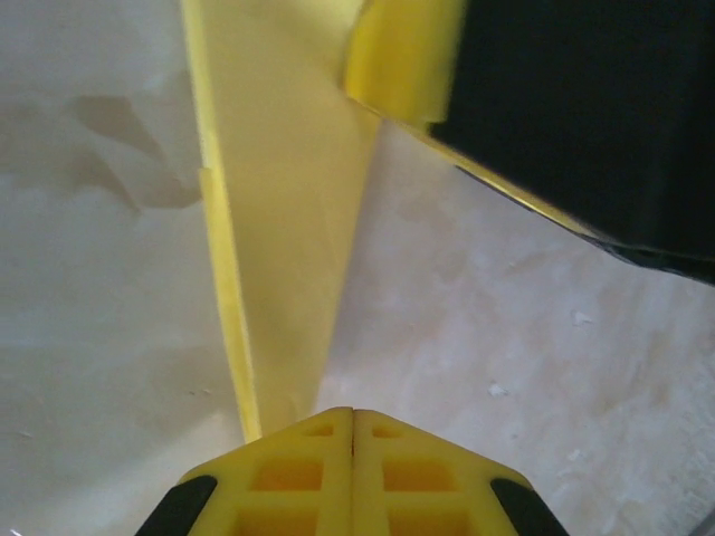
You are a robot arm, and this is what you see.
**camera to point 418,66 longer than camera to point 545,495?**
no

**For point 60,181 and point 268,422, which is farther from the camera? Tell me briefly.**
Point 268,422.

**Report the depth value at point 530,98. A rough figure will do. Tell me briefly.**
It's 6 cm away.

